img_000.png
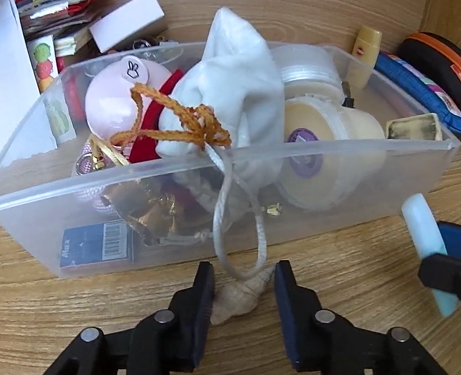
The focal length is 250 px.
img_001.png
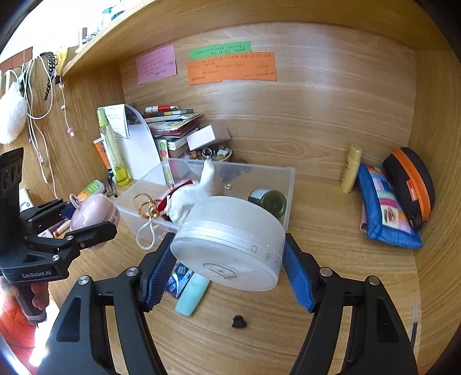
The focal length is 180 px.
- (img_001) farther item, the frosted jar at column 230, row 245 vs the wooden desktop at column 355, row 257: the wooden desktop
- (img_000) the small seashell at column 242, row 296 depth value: 5 inches
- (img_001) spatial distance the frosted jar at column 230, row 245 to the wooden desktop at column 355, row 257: 10 inches
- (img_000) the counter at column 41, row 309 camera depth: 4 inches
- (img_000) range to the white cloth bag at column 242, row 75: 4 inches
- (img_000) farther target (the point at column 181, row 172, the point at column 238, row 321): the point at column 238, row 321
